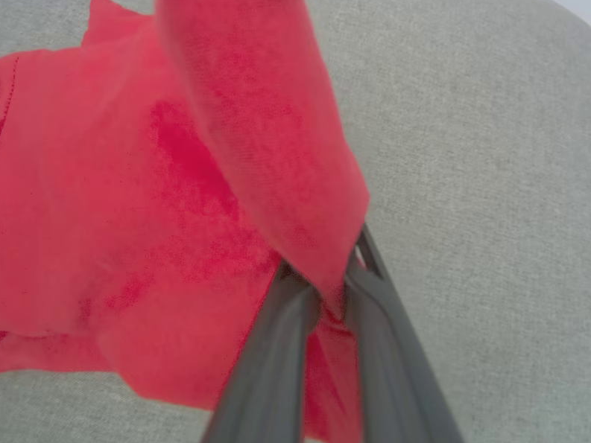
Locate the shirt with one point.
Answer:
(112, 198)

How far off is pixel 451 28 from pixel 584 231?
17.9cm

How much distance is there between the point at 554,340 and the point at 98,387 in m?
0.259

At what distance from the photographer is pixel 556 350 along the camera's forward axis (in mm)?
216

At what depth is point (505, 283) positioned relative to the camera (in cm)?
22.1

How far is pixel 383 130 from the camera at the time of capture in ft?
0.763

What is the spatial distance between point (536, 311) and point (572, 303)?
29mm

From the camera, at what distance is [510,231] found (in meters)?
0.229

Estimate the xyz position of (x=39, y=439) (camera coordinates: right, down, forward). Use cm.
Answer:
(-12.2, 10.4, 18.4)

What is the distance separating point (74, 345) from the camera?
181 millimetres

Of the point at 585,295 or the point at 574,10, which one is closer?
the point at 585,295

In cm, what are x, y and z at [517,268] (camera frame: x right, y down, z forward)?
(14.2, 3.0, 22.4)

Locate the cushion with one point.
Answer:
(485, 123)

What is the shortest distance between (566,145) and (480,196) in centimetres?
9.2

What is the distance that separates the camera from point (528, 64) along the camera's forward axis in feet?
0.876

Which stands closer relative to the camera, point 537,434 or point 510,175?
point 537,434

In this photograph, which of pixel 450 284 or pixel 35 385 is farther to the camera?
pixel 450 284

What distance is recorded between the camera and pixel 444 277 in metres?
0.216

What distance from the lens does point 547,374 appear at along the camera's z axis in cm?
21.2
